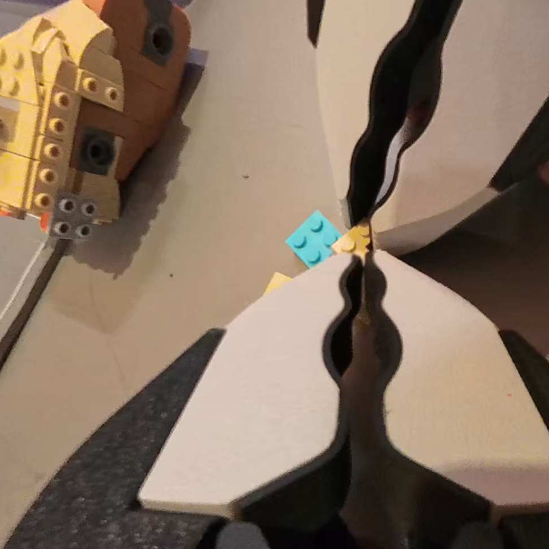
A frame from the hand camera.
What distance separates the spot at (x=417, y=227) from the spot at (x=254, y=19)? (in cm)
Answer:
14.2 cm
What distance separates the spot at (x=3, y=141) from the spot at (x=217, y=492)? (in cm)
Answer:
14.6 cm
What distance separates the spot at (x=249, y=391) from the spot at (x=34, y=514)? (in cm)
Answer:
3.3 cm
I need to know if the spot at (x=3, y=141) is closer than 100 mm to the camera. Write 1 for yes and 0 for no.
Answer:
0
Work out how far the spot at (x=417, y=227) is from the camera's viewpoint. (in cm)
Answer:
12.3 cm
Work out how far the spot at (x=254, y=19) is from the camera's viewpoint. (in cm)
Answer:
21.3 cm
